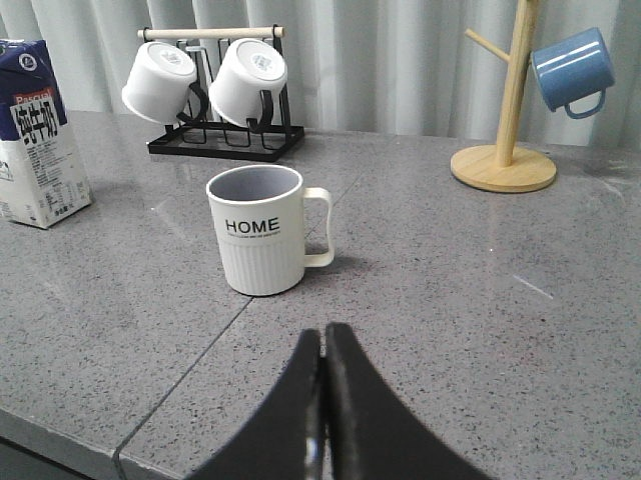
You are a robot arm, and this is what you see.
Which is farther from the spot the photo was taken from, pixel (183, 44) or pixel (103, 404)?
Pixel (183, 44)
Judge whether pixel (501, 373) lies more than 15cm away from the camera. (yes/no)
Yes
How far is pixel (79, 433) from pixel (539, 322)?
Around 34.2cm
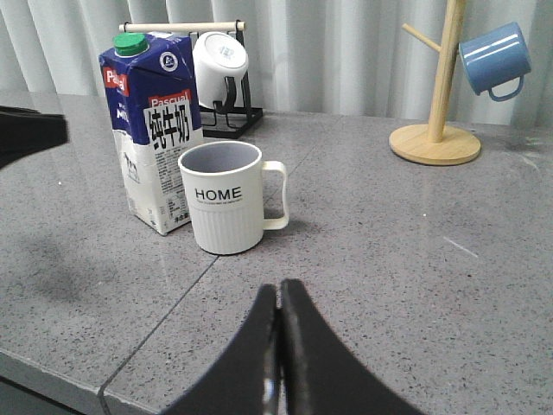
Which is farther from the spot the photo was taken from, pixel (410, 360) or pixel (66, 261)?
Pixel (66, 261)
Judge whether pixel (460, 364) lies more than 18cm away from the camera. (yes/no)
Yes
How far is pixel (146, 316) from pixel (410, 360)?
Around 21.9cm
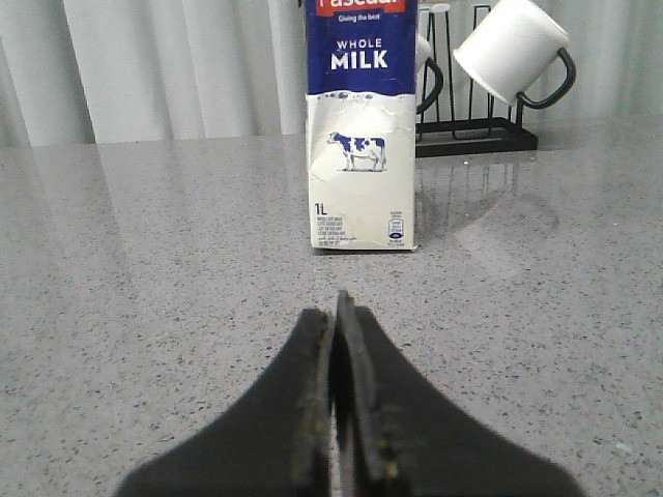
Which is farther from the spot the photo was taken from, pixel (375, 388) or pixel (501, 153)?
Pixel (501, 153)
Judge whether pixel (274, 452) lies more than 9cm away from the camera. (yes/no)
No
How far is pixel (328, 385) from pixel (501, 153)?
Around 54.4cm
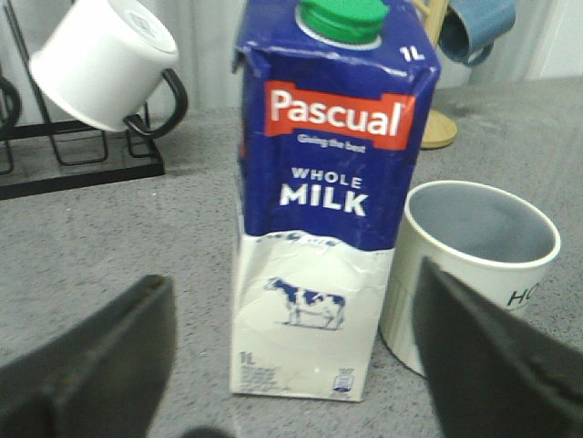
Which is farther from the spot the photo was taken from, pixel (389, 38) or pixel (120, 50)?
Pixel (120, 50)
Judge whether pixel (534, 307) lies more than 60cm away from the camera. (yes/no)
No
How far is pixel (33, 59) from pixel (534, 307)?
Around 44.1cm
